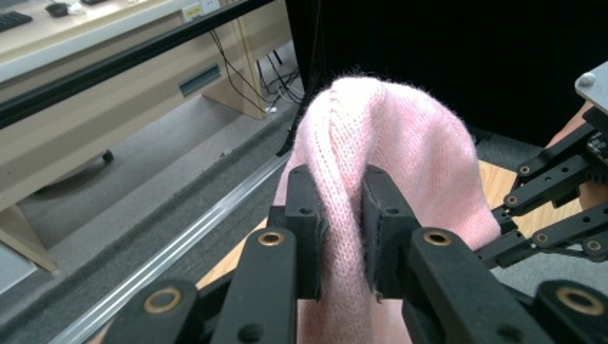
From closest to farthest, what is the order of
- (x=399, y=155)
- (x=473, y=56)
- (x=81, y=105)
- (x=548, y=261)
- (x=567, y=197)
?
(x=399, y=155), (x=567, y=197), (x=548, y=261), (x=81, y=105), (x=473, y=56)

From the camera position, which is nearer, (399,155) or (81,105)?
(399,155)

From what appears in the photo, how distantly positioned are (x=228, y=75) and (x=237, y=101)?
10.48 inches

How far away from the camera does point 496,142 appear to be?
1.353 m

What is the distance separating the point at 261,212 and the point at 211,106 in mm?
915

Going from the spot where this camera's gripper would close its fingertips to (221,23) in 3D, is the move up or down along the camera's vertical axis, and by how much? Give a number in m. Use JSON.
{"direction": "up", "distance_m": 0.484}

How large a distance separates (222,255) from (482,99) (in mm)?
1204

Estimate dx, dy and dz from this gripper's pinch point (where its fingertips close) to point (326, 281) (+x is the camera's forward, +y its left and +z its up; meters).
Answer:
(-0.025, 0.003, -0.024)

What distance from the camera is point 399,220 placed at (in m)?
0.077

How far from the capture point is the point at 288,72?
2.089 meters

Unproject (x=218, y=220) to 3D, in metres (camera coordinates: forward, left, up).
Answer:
(1.278, 0.353, -0.197)

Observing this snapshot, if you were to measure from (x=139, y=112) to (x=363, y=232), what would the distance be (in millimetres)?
1344

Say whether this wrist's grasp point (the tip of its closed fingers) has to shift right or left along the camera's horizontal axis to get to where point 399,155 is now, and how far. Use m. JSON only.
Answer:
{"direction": "right", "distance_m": 0.033}

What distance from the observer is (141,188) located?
1.459 meters

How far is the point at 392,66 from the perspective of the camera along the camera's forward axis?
4.791 ft

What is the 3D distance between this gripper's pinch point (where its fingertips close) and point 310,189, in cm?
2.5

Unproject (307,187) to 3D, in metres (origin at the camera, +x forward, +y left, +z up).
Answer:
(0.091, -0.001, -0.004)

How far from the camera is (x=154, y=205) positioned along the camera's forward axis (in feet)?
4.514

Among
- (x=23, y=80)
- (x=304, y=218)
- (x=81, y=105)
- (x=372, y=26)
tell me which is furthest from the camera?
(x=372, y=26)

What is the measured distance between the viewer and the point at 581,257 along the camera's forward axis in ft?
0.564

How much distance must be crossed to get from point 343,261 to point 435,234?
0.089 feet

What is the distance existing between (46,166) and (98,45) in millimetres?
452

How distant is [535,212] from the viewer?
1.515ft

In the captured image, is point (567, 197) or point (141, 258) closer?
point (567, 197)

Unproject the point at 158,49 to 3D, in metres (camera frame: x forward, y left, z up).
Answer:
(0.858, 0.405, 0.340)

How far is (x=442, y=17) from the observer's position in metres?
1.145
